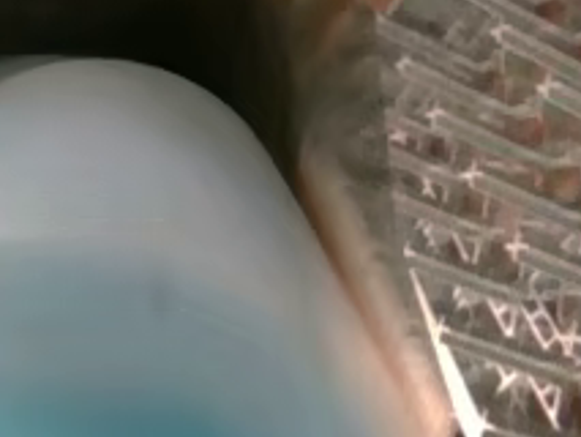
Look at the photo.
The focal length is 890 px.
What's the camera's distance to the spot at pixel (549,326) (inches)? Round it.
Approx. 18 in
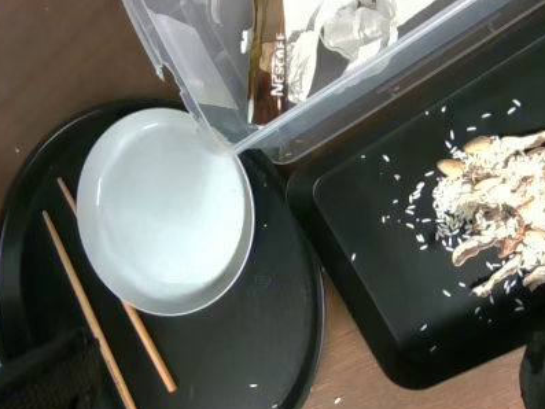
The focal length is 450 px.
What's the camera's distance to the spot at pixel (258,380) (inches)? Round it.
Approx. 16 in
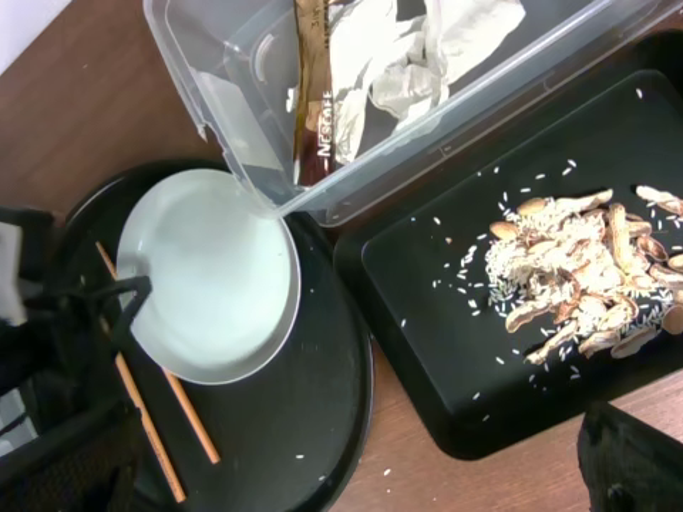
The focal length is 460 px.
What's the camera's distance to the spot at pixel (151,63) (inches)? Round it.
Approx. 17 in
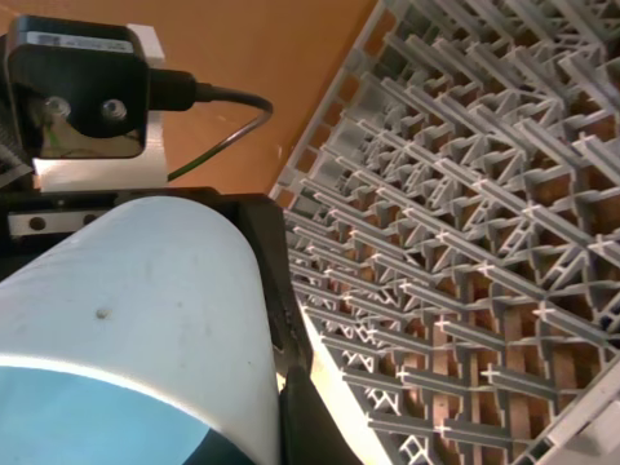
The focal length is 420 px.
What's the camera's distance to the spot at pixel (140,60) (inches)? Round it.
Approx. 5 in
